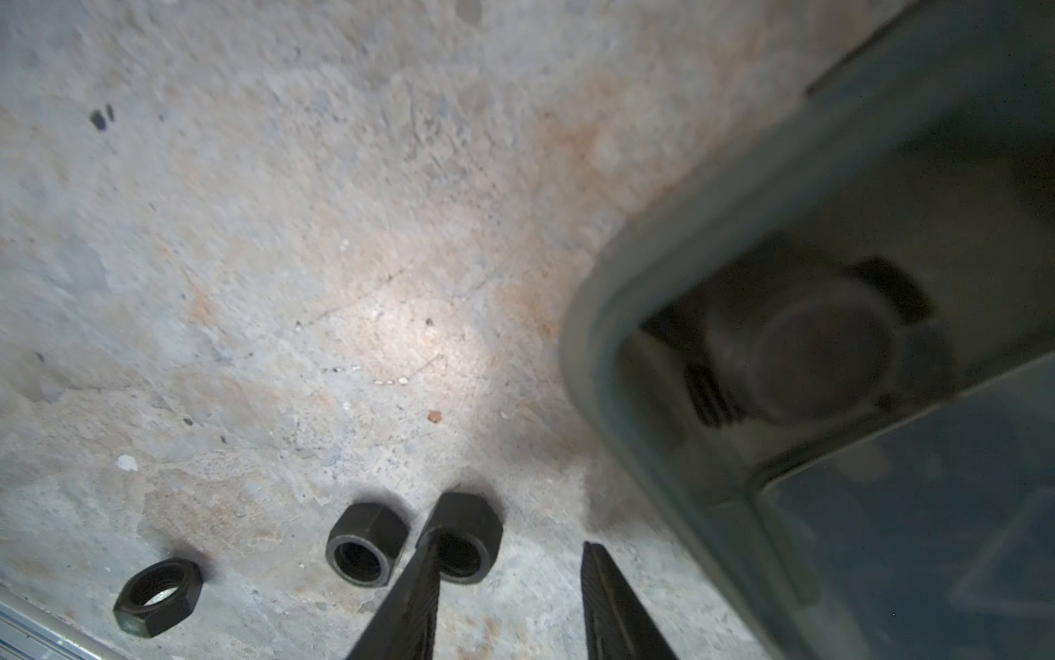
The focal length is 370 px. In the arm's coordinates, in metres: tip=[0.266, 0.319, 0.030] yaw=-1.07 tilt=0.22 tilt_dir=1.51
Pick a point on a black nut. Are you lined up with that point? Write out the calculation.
Black nut: pixel (148, 612)
Going straight down, the gripper lands at: (515, 521)
Offset right in the picture ≈ -0.124 m
Offset up in the picture ≈ -0.041 m
Picture right, in the arm's axes = (cos(yaw), sin(yaw)) = (cos(-1.07), sin(-1.07)) = (0.480, -0.877)
Picture up, in the arm's axes = (-sin(yaw), cos(yaw)) = (0.877, 0.480)
Move = offset right * picture right + offset up * picture up = -0.124 * (0.480, -0.877) + (-0.041) * (0.877, 0.480) = (-0.095, 0.089) m
New position = tip + move = (0.266, 0.319) + (-0.095, 0.089) = (0.171, 0.408) m
Length of the move = sqrt((-0.095)^2 + 0.089^2) = 0.130 m
Lined up (within 0.02 m)? 0.130 >= 0.02, so no
